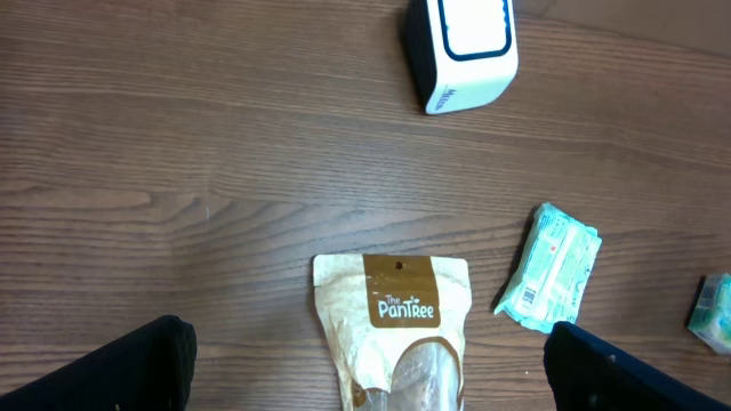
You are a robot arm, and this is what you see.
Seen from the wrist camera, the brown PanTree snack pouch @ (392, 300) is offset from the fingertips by 0.8in to the right.
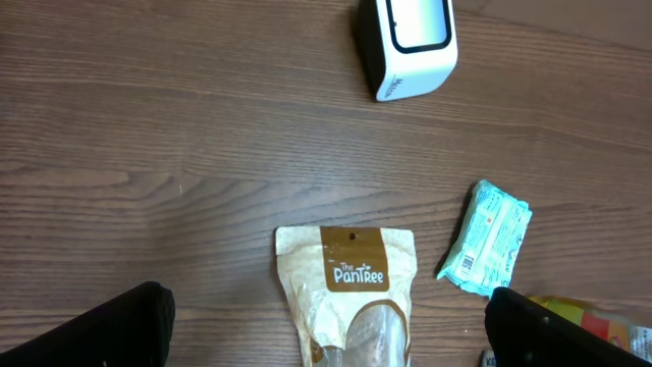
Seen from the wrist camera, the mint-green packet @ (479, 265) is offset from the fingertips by 6.6in to the right.
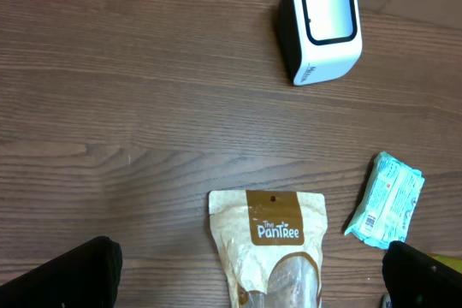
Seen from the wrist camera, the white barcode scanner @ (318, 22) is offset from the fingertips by 3.2in to the right.
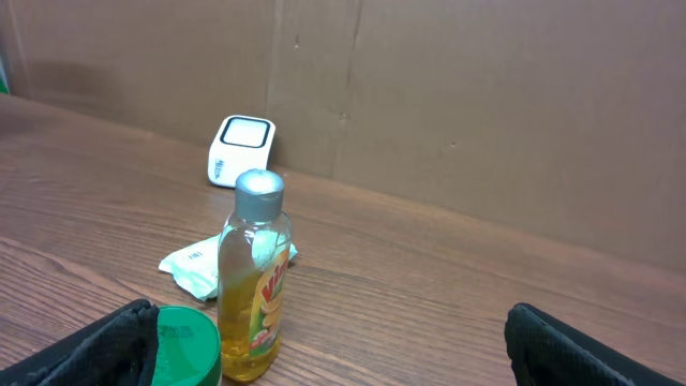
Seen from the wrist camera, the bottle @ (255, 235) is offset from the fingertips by 2.2in to the left.
